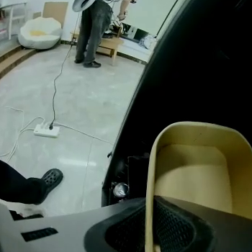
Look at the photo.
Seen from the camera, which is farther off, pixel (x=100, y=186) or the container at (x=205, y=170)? Pixel (x=100, y=186), I'd say.
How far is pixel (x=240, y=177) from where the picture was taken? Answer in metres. About 0.085m from the camera.
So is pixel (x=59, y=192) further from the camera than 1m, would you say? no
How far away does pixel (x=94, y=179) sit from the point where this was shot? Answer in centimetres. Approximately 76.9cm.
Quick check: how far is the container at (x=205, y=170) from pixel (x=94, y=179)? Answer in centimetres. Somewhere around 81.7cm.
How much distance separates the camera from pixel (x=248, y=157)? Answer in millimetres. That's 81mm.
